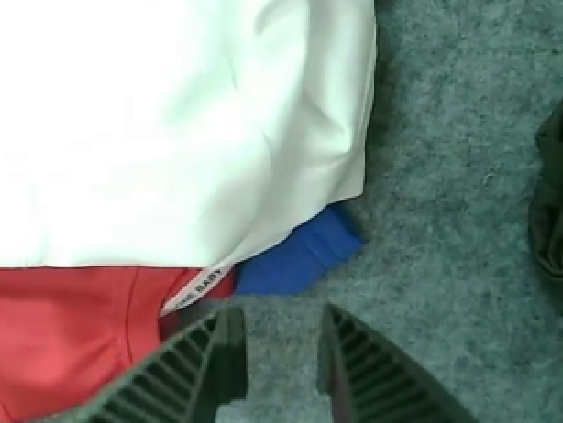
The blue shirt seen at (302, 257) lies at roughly twenty-four centimetres from the camera.
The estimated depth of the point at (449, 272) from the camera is twenty-four centimetres.
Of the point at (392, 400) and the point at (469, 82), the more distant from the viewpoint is the point at (469, 82).
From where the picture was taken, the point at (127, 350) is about twenty-two centimetres away.
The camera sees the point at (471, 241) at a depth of twenty-four centimetres.
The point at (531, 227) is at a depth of twenty-four centimetres.
